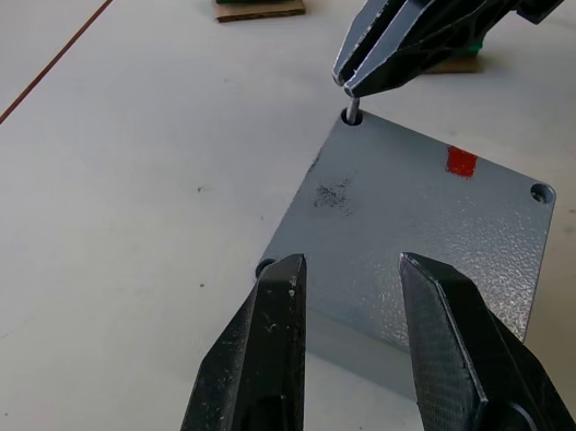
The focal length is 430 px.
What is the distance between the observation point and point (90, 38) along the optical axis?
23.1 centimetres

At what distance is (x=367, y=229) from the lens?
0.128m

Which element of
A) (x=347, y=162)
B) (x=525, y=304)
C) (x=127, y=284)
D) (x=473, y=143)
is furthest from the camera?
(x=473, y=143)

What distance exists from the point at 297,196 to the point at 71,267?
98mm

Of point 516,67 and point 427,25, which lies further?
point 516,67

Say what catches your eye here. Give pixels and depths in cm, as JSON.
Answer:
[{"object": "lid", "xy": [421, 217], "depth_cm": 13.0}, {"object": "small metal screw", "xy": [352, 115], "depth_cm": 14.4}]

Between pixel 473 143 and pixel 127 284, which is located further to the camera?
pixel 473 143

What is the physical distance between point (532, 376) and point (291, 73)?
19.5cm

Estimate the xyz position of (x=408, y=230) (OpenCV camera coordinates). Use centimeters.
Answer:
(3.6, 0.5, 12.8)

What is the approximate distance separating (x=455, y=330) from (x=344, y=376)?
0.096 metres

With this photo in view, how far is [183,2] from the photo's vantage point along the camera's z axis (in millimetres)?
247

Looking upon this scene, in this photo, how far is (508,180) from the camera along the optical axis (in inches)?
5.41

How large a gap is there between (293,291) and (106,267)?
0.121 meters

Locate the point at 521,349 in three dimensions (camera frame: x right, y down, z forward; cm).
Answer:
(3.7, 2.1, 6.4)

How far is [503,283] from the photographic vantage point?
0.389 ft

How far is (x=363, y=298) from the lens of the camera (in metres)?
0.117

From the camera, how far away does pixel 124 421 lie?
14.5 centimetres

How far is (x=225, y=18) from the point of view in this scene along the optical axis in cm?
23.9
